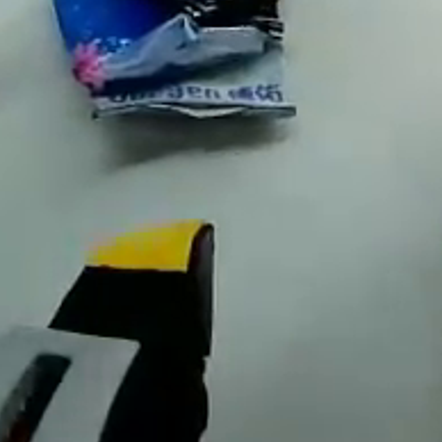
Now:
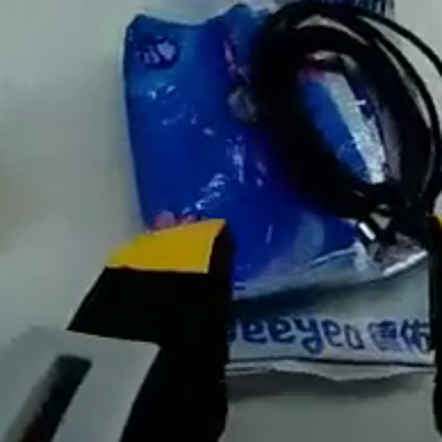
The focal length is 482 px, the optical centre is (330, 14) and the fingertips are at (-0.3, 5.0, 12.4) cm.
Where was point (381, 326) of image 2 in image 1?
[239, 90]
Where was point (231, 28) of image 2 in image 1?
out of view
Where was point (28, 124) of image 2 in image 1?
out of view
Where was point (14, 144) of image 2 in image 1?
out of view
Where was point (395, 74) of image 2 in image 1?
out of view
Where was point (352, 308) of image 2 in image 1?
[211, 79]
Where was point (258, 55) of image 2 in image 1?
out of view
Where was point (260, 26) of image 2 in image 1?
out of view
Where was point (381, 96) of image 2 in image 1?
out of view
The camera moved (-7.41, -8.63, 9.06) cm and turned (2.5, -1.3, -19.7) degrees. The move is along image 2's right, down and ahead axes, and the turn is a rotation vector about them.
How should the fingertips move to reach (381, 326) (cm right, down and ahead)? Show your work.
Match in image 1: (239, 90)
Lens distortion: too large to triangulate
Depth by eye: about 15.5 cm
Right of the camera: about 1.9 cm
Down from the camera: about 11.9 cm
From the fingertips = (right, down, depth) - fingertips = (1.9, 11.9, 15.5) - (-0.3, 5.0, 12.4) = (2.2, 6.9, 3.1) cm
Would the fingertips close on that exact spot? no
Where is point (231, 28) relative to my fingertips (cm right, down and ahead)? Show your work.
Match in image 1: out of view, so can't triangulate
Depth by eye: about 20.5 cm
Right of the camera = (x - centre x) * depth / focal length = (231 - 330) * 20.5 / 482 = -4.2 cm
Down from the camera = (y - centre y) * depth / focal length = (28 - 14) * 20.5 / 482 = 0.6 cm
From the fingertips = (right, down, depth) - fingertips = (-4.2, 0.6, 20.5) - (-0.3, 5.0, 12.4) = (-3.9, -4.4, 8.1) cm
Would the fingertips close on that exact spot? no
